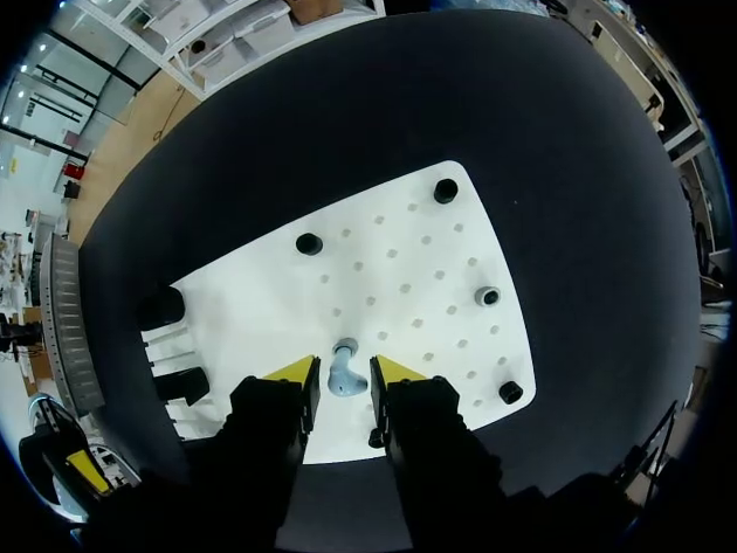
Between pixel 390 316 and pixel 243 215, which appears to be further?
pixel 243 215

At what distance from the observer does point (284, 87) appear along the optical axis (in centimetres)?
15.4

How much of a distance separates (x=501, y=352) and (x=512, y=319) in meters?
0.019

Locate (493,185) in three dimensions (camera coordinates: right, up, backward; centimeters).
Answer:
(7.7, 5.5, -13.1)

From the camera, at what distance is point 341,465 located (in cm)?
13.6

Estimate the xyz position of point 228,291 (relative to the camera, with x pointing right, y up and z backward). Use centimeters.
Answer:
(-9.1, -1.1, -14.3)

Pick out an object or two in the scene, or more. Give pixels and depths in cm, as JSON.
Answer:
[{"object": "small pale blue earbud", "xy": [343, 372], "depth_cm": 9.8}]

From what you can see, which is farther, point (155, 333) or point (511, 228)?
point (155, 333)

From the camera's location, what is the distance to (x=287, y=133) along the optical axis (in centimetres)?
15.0

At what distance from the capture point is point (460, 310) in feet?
0.412

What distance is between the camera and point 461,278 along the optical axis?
12.6 centimetres

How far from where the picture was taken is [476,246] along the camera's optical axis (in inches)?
4.93

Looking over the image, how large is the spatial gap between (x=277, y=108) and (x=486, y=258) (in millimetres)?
185

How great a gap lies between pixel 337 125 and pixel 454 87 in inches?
3.71

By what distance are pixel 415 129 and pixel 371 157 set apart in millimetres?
36

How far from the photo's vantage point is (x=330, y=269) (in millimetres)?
135

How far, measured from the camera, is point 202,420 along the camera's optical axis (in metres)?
0.145
